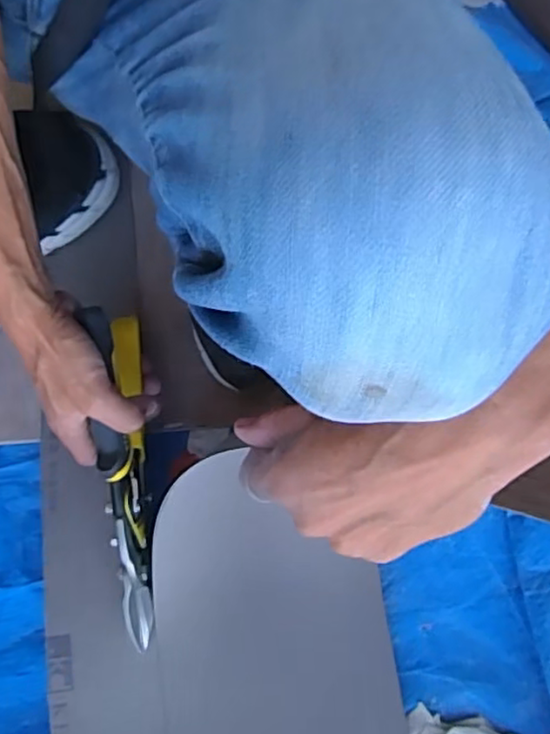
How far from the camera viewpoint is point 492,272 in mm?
165

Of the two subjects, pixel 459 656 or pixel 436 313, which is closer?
pixel 436 313

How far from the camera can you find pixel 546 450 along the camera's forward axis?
25.5 centimetres

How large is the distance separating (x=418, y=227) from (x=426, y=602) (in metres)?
0.438

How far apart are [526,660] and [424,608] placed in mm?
86

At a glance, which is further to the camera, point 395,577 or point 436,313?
point 395,577

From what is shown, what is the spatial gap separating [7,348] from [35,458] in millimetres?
101

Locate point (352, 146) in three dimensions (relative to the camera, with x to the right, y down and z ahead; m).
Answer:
(0.018, -0.051, 0.152)

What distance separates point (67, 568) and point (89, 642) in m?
0.057

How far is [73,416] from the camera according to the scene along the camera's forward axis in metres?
0.434

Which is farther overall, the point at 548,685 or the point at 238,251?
the point at 548,685

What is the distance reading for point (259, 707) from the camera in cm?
49.3

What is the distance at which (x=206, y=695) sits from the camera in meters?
0.489

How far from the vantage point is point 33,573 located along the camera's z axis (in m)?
0.519

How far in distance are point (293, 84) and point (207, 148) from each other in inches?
1.31

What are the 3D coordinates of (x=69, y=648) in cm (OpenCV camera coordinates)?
(-15.2, 20.8, 48.0)

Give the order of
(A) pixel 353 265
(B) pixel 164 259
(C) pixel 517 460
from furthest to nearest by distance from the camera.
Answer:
(B) pixel 164 259, (C) pixel 517 460, (A) pixel 353 265

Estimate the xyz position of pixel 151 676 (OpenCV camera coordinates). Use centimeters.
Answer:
(-9.1, 23.0, 48.2)

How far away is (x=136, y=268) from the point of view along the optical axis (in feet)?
1.923

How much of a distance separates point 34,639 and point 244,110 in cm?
47.4

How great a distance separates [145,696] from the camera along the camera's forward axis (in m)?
0.479

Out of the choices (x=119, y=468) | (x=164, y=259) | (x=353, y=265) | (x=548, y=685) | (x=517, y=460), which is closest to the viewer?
(x=353, y=265)

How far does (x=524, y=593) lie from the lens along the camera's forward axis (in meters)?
0.512
